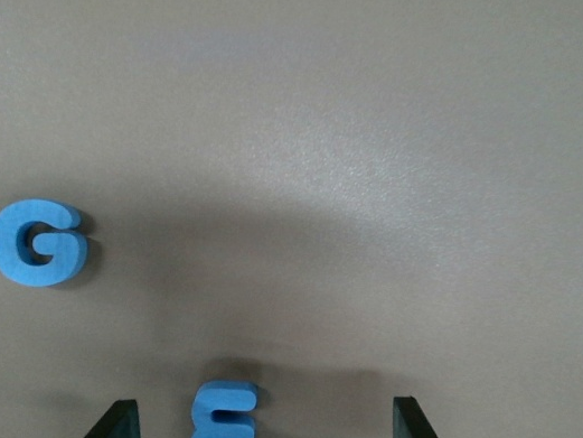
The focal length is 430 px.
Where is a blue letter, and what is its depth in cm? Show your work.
Location: (65, 245)
Edges: (38, 199), (38, 286)
Size in the image = 286 - 199 = 87 px
Real size: about 3.1 cm
Distance = focal length * real size / size in the image = 430 * 3.1 / 87 = 15.3 cm
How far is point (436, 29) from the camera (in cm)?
16.0
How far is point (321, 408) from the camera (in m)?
0.17
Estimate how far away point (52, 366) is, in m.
0.17
